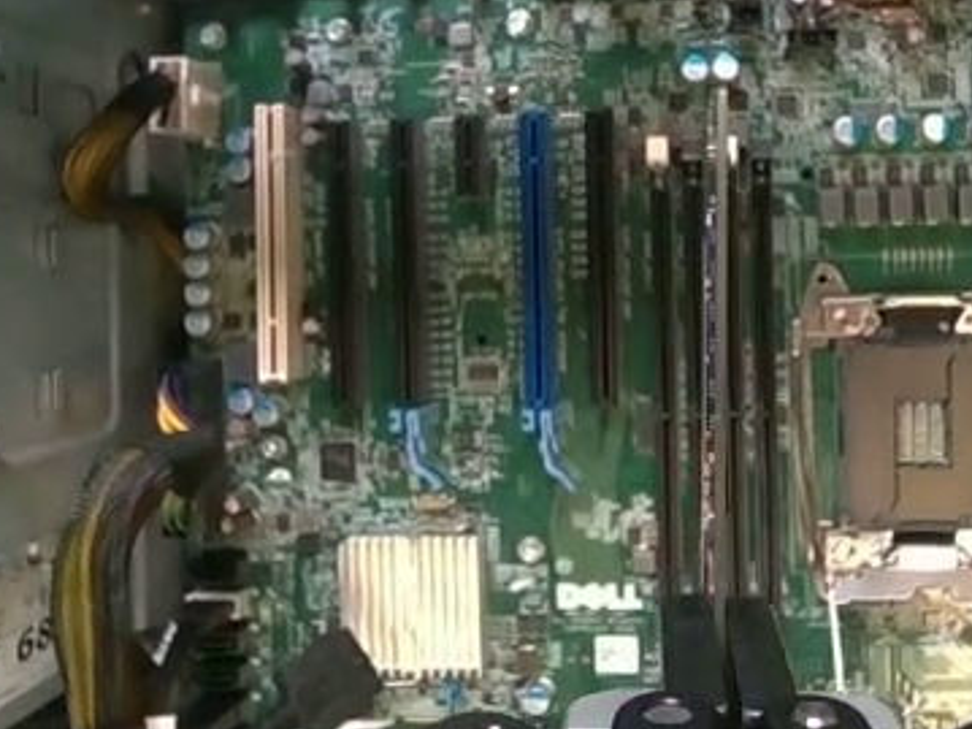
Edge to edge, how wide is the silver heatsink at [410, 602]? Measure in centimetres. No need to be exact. 4 cm
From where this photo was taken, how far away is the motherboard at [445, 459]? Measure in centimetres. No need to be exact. 34 cm
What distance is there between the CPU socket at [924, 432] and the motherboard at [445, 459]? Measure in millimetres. 149 mm
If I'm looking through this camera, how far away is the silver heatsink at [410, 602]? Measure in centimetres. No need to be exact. 33 cm
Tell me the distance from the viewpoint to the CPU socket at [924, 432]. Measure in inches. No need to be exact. 13 in
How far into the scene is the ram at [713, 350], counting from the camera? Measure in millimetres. 328 mm
